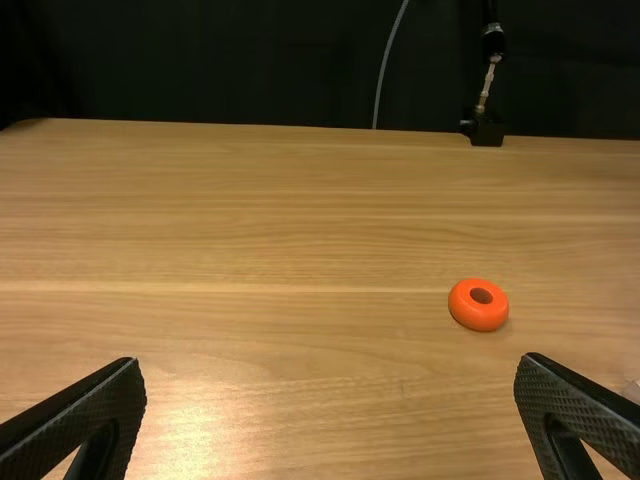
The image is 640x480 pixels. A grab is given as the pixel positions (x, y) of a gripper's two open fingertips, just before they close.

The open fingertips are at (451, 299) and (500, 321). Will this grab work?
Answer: No

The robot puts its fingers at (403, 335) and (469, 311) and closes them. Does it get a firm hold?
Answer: No

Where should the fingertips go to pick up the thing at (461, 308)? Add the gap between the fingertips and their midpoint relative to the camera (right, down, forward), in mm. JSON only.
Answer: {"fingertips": [[434, 293], [519, 330]], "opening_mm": 65, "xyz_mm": [115, 55, 295]}

